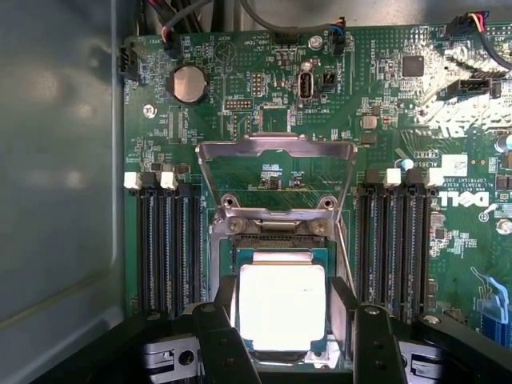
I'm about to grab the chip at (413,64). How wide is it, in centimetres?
1.1 centimetres

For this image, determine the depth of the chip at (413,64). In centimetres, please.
16.6 centimetres

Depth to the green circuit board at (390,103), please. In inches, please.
6.6 inches

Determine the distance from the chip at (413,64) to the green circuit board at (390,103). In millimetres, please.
24 millimetres

